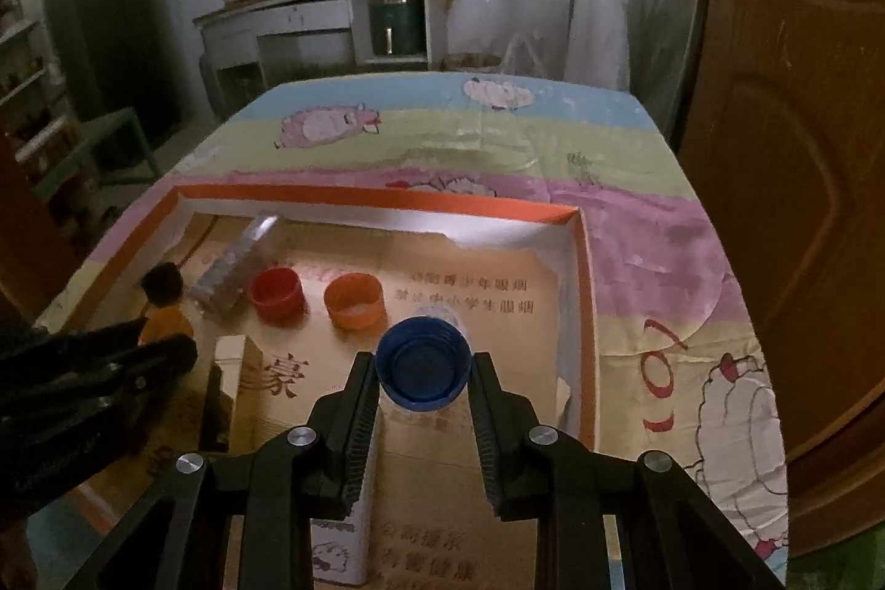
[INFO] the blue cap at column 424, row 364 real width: 3 centimetres.
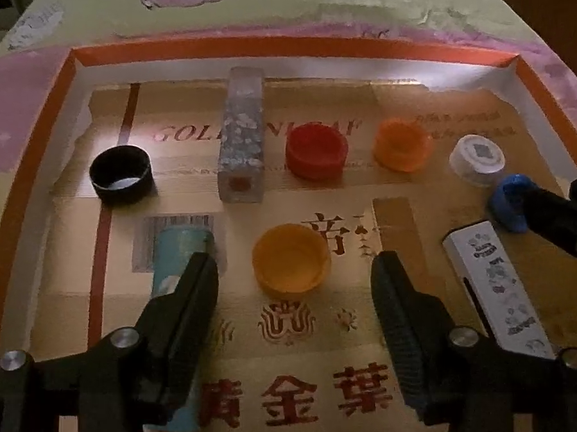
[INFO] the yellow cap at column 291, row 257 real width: 3 centimetres.
